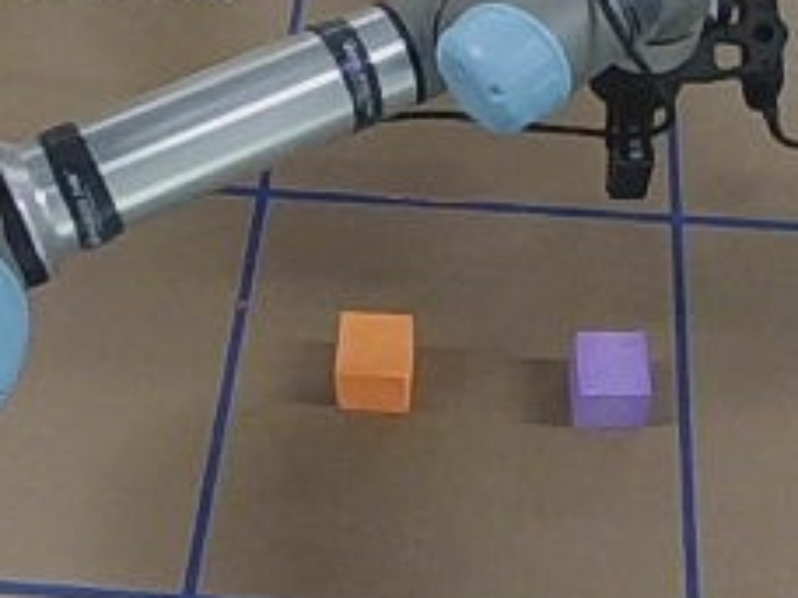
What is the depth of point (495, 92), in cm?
74.6
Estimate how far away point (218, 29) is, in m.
1.37
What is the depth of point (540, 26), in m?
0.74
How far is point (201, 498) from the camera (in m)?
1.07
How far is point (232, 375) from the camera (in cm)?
113.5
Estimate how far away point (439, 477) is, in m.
1.08
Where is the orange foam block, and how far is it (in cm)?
(376, 351), 107.6 cm
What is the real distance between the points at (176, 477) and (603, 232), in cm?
45.2
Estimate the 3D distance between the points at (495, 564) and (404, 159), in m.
0.42
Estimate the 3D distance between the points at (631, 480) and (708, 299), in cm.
19.8
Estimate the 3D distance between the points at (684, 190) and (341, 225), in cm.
33.4
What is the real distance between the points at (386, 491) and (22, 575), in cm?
29.8
